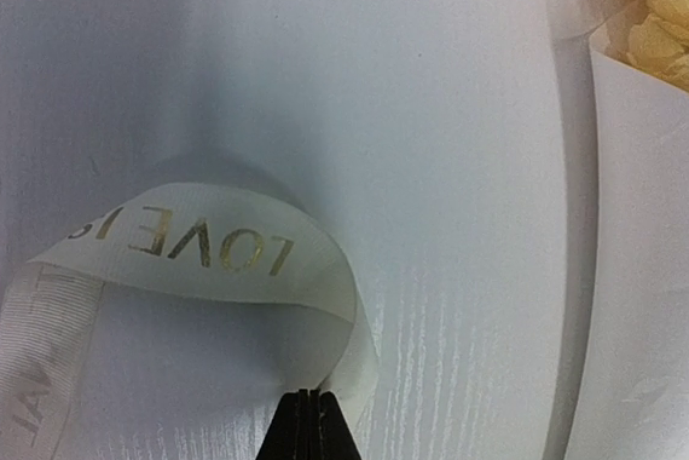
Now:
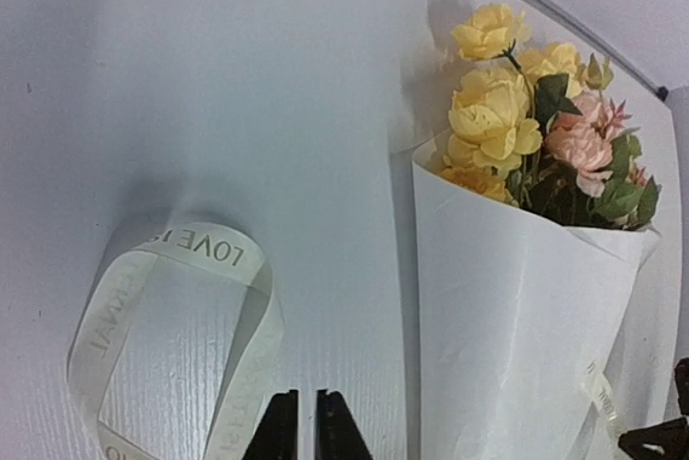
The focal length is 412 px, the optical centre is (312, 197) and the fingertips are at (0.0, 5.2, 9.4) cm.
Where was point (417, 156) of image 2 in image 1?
[596, 46]
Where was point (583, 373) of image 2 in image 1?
out of view
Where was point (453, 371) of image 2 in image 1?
[644, 421]
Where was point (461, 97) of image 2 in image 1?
out of view
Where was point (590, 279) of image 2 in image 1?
out of view
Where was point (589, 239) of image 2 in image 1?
out of view
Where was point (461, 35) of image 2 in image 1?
out of view
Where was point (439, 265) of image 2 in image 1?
[648, 241]
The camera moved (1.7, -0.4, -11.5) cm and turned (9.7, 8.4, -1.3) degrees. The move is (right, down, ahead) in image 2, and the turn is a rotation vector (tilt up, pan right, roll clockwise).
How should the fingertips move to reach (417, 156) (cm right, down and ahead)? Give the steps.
Same point in image 1: (596, 46)
Lens distortion: too large to triangulate
Depth ≈ 25.8 cm
Right of the camera ≈ 6.8 cm
Down from the camera ≈ -2.6 cm
From the fingertips = (right, down, depth) − fingertips = (6.8, -2.6, 25.8) − (0.0, 5.2, 9.4) = (6.8, -7.8, 16.4) cm
Between the fingers? no
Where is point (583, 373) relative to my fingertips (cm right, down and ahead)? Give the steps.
Same point in image 1: out of view, so can't triangulate
Depth ≈ 23.8 cm
Right of the camera ≈ 19.9 cm
Down from the camera ≈ 12.9 cm
From the fingertips = (right, down, depth) − fingertips = (19.9, 12.9, 23.8) − (0.0, 5.2, 9.4) = (19.9, 7.7, 14.4) cm
Between the fingers? no
